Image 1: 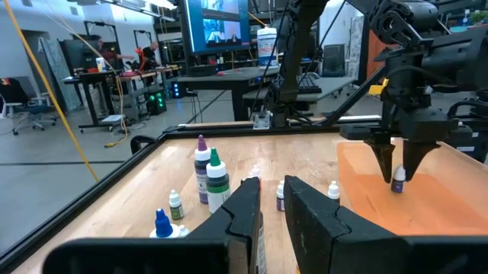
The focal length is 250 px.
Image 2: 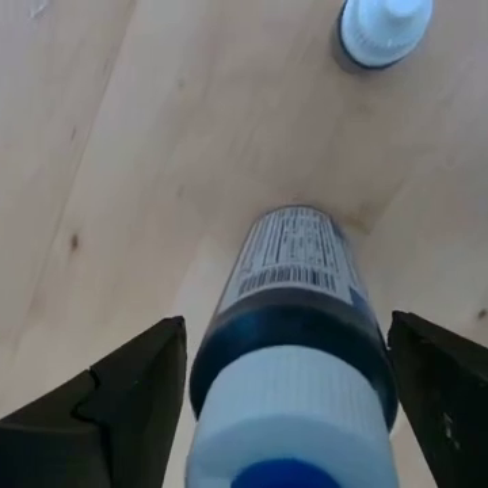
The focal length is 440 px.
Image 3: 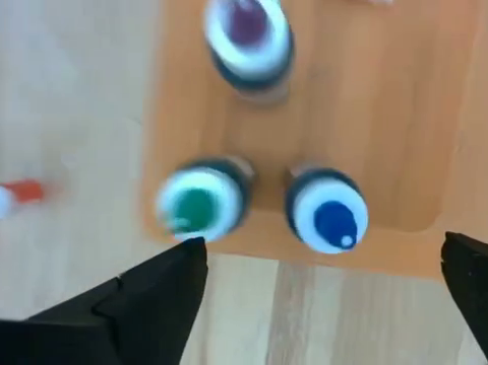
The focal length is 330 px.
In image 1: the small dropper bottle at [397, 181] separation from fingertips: 39.8 cm
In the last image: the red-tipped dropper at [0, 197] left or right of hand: left
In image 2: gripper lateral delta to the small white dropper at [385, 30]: right: 1.7 cm
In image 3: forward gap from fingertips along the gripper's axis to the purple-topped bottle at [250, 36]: 3.2 cm
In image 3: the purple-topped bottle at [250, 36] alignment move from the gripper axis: left: 2.5 cm, up: 6.5 cm
